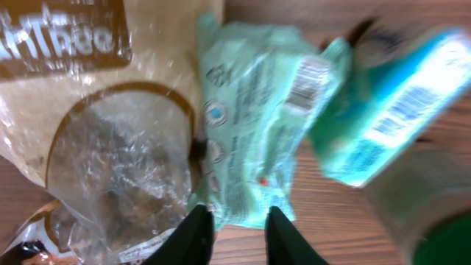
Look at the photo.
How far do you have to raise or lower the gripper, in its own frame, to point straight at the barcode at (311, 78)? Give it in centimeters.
4.8 cm up
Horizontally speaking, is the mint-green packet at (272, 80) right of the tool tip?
yep
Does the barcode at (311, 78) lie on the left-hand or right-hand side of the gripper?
right
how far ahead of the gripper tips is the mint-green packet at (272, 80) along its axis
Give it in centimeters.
3.4 cm
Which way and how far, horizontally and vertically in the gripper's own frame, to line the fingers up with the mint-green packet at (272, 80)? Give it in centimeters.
1.7 cm right / 4.7 cm up
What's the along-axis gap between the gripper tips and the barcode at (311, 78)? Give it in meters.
0.034 m
